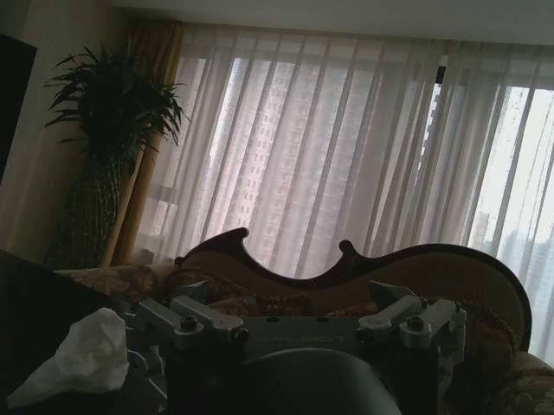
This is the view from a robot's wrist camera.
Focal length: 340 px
How much farther the surface at 201,75 is than the surface at 479,125 from the camera: 0.64 metres.
The estimated distance from the surface at 445,134 to the surface at 479,125 is 0.20 metres.
The distance between the lens and the surface at 379,216 is 2.19 metres.
